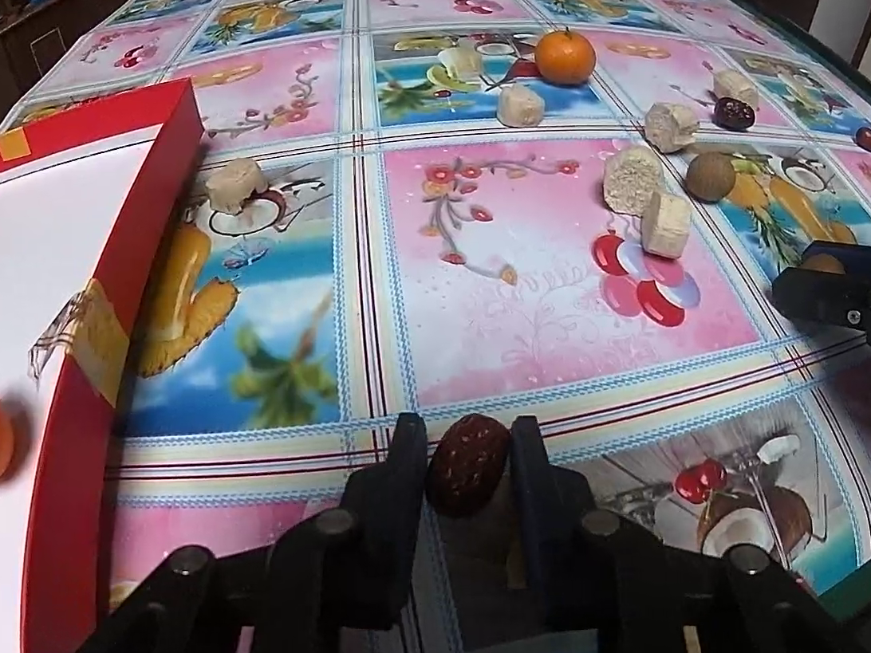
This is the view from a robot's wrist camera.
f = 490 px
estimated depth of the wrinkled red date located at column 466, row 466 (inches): 4
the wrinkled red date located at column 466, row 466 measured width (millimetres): 17
